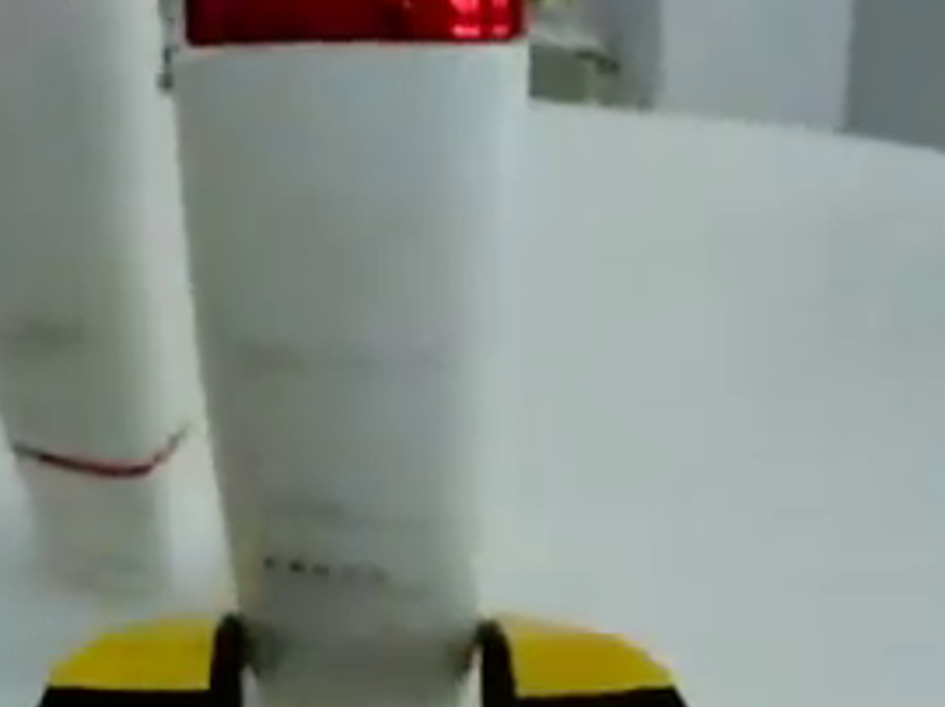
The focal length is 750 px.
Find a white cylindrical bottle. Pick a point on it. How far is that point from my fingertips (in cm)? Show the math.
Where the fingertips would meet: pixel (430, 600), depth ≈ 12.8 cm
White cylindrical bottle: pixel (351, 50), depth ≈ 6.9 cm
Forward = object depth − fingertip depth = 6.9 − 12.8 = -5.9 cm
Right of the fingertips ≈ -1.3 cm
Down from the fingertips ≈ -7.9 cm
Total distance = √(forward² + right² + down²) = √((-5.9)² + (-1.3)² + (-7.9)²) = 9.9 cm
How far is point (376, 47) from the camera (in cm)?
6.9
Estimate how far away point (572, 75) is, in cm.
242.8
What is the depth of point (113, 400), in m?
0.143
